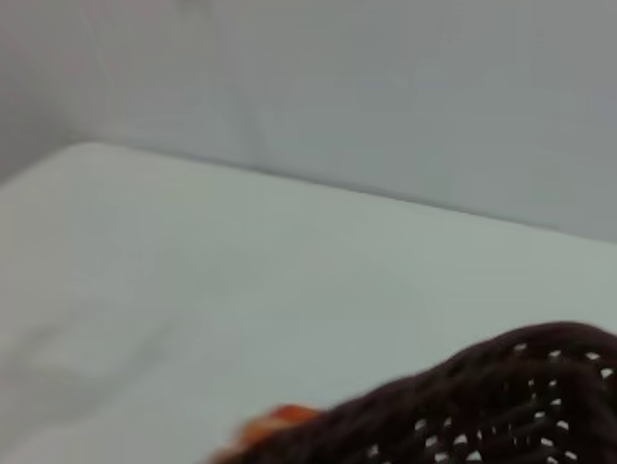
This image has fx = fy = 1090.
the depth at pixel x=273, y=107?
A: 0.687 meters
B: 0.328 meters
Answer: A
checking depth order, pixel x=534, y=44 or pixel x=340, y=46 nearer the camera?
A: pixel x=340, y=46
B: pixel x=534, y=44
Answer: B
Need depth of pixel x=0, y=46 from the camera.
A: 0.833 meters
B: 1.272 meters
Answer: A
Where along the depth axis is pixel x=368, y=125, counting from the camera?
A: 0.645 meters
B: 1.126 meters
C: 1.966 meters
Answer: A
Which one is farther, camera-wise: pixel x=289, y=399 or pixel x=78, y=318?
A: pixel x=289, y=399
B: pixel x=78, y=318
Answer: B
